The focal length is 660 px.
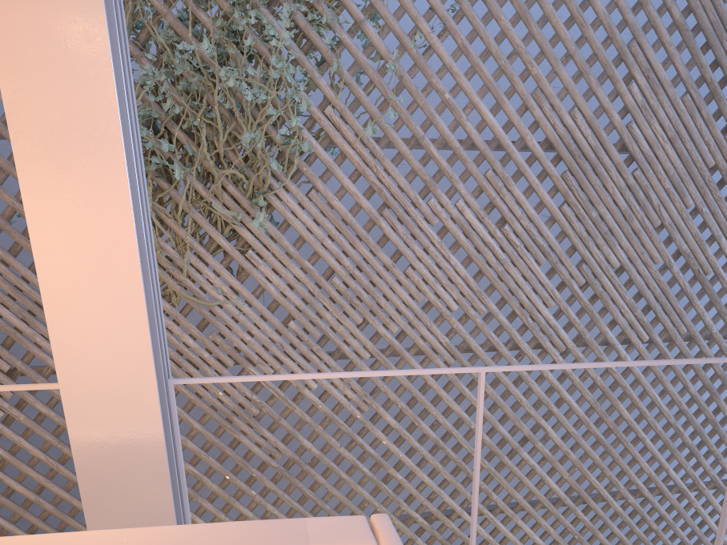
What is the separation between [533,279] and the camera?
297 centimetres

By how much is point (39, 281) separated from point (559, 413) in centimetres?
249

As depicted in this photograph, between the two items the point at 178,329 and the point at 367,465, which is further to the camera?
the point at 367,465

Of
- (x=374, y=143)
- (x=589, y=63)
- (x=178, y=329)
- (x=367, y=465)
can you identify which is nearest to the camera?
(x=178, y=329)

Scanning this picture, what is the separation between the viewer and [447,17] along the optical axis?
285 cm

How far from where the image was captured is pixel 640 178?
121 inches

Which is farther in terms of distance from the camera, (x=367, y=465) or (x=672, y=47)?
(x=367, y=465)

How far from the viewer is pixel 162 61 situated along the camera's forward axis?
2.58m

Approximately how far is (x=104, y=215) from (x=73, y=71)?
0.17 metres

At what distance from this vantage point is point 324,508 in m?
2.76

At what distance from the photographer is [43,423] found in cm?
388

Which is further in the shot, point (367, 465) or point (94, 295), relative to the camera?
point (367, 465)

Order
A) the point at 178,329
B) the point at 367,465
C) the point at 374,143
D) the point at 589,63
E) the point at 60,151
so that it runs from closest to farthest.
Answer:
the point at 60,151 → the point at 178,329 → the point at 374,143 → the point at 589,63 → the point at 367,465

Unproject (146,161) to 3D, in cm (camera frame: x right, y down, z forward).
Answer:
(-75, -35, 260)

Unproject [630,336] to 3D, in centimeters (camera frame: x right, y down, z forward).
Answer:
(121, 27, 311)

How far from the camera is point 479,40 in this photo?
4.22 m

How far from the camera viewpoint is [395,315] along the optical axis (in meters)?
2.82

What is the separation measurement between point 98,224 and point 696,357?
3.02m

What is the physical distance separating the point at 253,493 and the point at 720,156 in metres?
2.42

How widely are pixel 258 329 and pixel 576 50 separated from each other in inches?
62.3

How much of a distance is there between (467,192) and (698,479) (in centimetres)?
187

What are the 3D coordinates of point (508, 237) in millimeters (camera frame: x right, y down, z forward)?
(590, -126, 2945)

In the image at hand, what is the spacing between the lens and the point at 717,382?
4.50m
